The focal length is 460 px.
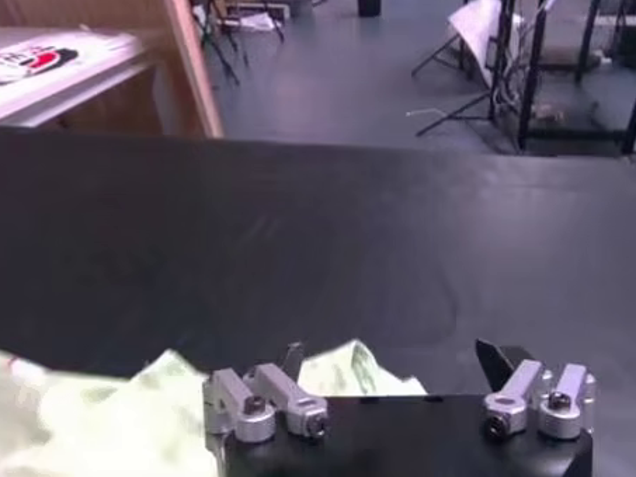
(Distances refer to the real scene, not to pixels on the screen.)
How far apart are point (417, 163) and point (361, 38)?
12.679 feet

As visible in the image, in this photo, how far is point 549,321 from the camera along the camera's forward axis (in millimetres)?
307

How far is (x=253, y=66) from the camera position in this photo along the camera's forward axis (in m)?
3.600

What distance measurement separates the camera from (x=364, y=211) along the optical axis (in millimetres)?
438

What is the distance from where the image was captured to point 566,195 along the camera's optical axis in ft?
1.385

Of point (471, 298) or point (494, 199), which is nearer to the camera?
point (471, 298)

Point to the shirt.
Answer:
(86, 428)

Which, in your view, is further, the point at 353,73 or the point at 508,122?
the point at 353,73

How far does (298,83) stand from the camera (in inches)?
125.90

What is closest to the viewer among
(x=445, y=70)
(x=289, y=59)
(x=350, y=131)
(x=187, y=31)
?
(x=187, y=31)

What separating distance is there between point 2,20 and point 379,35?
10.430ft

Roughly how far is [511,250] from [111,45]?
980 millimetres

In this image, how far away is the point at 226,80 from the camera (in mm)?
3363

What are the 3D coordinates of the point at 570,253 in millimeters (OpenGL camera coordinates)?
(207, -12, -359)

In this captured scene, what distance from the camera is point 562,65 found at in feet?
9.575

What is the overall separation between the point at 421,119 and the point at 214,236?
2.294 meters

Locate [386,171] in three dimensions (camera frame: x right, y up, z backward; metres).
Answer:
(0.074, 0.071, -0.492)

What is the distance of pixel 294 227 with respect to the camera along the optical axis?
0.427 m
